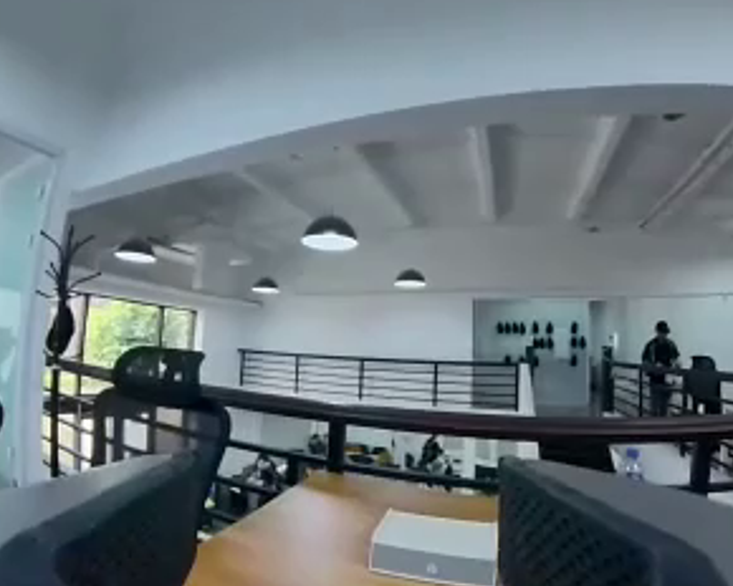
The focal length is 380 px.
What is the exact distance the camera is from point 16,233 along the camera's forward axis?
6.760 feet

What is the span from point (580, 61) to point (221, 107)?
5.772 feet

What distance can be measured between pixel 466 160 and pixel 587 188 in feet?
5.813

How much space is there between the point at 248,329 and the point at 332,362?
2009 mm

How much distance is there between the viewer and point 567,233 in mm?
5856

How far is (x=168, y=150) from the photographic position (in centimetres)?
195.8

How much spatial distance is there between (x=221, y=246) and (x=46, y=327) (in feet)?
13.981

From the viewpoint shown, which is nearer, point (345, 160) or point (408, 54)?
point (408, 54)

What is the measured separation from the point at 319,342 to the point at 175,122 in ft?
18.673

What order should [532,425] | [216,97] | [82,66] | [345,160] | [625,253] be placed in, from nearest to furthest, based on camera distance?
1. [532,425]
2. [216,97]
3. [82,66]
4. [345,160]
5. [625,253]

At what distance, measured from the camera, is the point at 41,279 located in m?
2.004

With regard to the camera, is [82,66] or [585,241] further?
[585,241]

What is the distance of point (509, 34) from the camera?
136.2 cm

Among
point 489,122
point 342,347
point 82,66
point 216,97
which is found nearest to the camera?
point 489,122

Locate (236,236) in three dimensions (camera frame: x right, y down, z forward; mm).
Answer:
(-2292, -999, 6419)

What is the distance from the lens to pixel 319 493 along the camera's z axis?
1080 millimetres

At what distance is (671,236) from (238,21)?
21.692ft

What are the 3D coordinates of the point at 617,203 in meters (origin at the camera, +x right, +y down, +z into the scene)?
(3.815, -1.323, 5.120)

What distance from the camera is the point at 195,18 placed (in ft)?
7.047

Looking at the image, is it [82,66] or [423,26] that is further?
[82,66]

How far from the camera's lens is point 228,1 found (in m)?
2.048

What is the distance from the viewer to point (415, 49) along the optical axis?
1503 millimetres

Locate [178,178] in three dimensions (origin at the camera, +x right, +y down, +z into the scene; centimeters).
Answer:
(-113.7, -69.4, 208.7)
